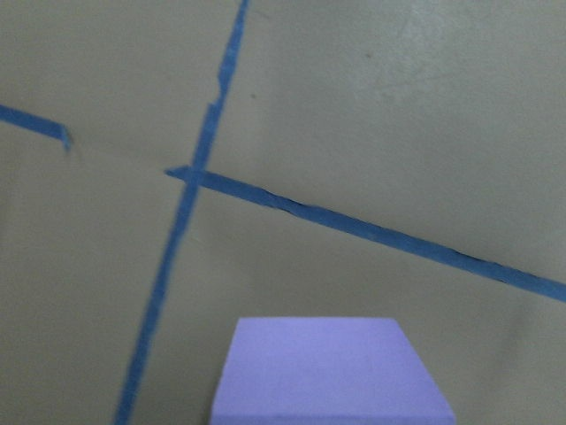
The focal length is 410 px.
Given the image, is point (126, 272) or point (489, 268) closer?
point (489, 268)

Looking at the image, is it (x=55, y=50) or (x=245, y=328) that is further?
(x=55, y=50)

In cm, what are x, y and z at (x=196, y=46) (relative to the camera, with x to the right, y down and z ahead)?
(-6.0, -11.4, 28.3)

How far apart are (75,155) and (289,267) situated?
0.561ft

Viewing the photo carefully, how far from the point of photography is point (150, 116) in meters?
0.285

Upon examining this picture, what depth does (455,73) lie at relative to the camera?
0.864 feet

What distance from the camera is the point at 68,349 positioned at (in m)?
0.285

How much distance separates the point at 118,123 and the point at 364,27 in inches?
7.12

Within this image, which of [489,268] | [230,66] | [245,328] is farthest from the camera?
[230,66]

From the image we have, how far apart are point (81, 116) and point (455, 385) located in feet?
1.012

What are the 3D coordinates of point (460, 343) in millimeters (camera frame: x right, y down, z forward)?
(111, 83, 256)

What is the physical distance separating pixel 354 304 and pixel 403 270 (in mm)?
38

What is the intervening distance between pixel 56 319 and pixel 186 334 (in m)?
0.095

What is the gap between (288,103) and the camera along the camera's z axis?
0.900 feet

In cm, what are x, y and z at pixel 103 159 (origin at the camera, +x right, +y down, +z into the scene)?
(-12.7, -3.6, 28.7)

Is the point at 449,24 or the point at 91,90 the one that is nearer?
the point at 449,24

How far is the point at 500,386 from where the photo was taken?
0.830ft

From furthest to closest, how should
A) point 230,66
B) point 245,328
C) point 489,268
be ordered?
point 230,66 > point 489,268 > point 245,328

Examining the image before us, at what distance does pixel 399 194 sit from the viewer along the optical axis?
0.867ft

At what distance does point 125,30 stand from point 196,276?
7.12 inches

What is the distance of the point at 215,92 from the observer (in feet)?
0.919

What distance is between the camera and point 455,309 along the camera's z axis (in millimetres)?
258

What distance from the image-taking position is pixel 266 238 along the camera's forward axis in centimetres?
27.2
